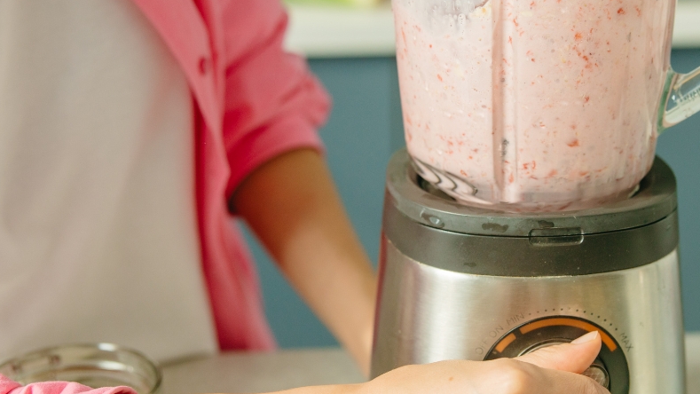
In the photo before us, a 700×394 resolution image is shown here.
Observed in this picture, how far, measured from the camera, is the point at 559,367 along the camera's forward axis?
1.66 feet

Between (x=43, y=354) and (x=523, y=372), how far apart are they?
37 cm

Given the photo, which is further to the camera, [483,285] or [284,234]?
[284,234]

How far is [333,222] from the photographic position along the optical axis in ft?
2.77

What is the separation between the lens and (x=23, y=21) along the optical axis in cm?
72

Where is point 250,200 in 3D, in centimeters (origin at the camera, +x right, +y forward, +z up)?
(-9, 89, 0)

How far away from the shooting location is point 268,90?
87 centimetres

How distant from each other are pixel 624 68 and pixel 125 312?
1.72 feet

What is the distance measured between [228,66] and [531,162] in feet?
1.39

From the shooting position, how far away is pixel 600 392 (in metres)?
0.50

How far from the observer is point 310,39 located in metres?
1.54

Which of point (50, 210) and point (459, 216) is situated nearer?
point (459, 216)

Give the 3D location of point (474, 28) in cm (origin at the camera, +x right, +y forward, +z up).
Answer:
(7, 51, 9)

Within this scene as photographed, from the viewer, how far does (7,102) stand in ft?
2.35

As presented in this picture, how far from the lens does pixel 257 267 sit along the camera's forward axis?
1.70m

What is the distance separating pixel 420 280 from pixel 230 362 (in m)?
0.29

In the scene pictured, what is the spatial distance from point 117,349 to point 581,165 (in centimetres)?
36

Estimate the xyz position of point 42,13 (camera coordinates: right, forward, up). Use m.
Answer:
(-0.24, 0.73, 0.14)

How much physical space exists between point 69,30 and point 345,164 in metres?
0.94

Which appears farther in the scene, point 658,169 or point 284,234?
point 284,234

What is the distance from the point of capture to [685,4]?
61.5 inches
